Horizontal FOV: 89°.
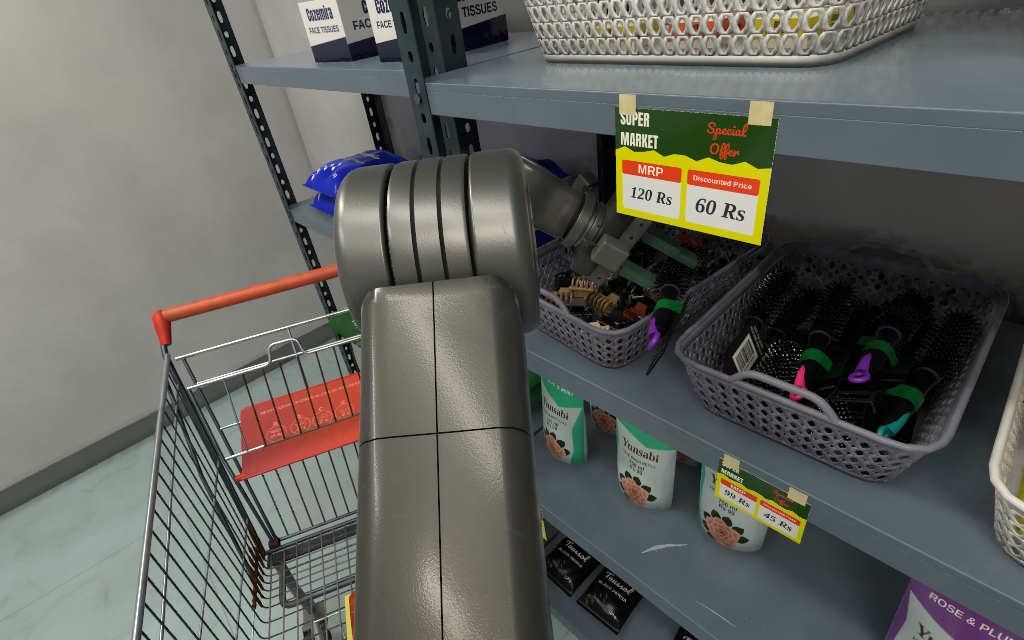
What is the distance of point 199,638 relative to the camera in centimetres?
72.4

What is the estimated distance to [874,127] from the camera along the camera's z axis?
0.349m

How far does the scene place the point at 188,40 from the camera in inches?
71.30

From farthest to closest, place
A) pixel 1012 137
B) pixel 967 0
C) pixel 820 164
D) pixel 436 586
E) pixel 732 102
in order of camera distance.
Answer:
1. pixel 820 164
2. pixel 967 0
3. pixel 732 102
4. pixel 1012 137
5. pixel 436 586

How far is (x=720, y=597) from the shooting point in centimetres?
84.6

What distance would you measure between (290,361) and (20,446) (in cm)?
96.6

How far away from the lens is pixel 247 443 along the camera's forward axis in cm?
96.5

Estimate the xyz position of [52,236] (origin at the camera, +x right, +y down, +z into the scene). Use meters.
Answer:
(-1.532, -0.278, 1.731)

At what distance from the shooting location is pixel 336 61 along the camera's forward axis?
105.2 cm

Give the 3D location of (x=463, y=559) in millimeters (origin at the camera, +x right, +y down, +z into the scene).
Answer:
(-19, 92, 199)

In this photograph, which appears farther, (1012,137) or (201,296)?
(201,296)

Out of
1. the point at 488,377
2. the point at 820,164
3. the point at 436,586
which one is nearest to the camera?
the point at 436,586

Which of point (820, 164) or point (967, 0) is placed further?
point (820, 164)

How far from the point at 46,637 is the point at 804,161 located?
2.215 metres

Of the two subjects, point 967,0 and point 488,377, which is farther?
point 967,0

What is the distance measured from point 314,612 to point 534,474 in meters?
1.327

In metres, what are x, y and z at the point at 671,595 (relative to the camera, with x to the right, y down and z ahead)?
(0.264, 0.455, 0.858)

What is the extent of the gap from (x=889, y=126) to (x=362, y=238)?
0.346 metres

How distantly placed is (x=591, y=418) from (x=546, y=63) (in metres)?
0.793

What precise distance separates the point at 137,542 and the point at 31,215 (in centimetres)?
111.6

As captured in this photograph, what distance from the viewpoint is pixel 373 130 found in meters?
1.649

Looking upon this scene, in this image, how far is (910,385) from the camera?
56.1 centimetres

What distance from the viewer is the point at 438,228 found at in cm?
24.1
